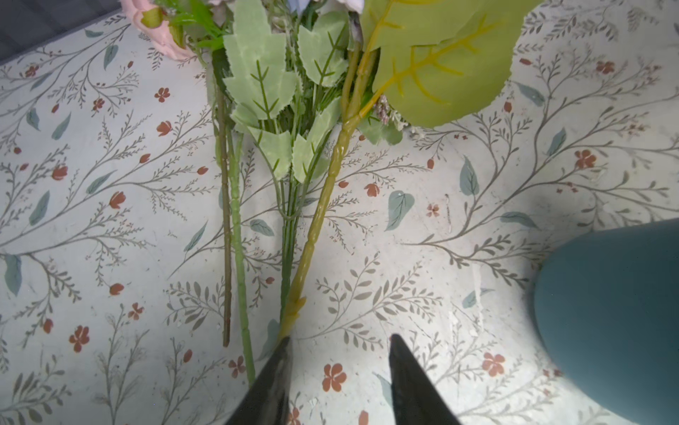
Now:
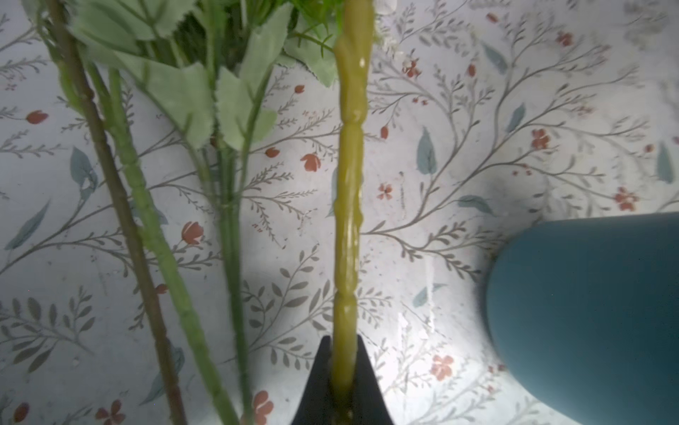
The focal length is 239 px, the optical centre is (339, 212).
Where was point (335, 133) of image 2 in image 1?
[390, 167]
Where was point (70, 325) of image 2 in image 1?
[216, 301]
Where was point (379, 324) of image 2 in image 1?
[432, 319]
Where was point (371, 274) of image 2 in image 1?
[423, 277]
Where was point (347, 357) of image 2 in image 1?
moved
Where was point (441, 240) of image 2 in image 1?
[487, 251]
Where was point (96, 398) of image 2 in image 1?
[229, 353]
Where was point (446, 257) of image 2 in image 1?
[492, 266]
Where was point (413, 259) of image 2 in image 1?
[460, 266]
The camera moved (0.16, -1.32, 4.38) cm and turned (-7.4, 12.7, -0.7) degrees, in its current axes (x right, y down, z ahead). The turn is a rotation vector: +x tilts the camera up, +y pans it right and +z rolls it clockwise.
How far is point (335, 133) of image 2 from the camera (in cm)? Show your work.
In image 1: (390, 167)
Lens distortion: small
With the camera's turn undone = (390, 167) rotated by (7.4, -12.7, 0.7) degrees = (338, 136)
Parallax in x = 338 - 335 = 3 px, too small to triangulate
Depth ≈ 15.4 cm
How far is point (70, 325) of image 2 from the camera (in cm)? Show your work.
In image 1: (216, 301)
Lens distortion: small, but non-square pixels can throw off triangulation
Depth ≈ 11.9 cm
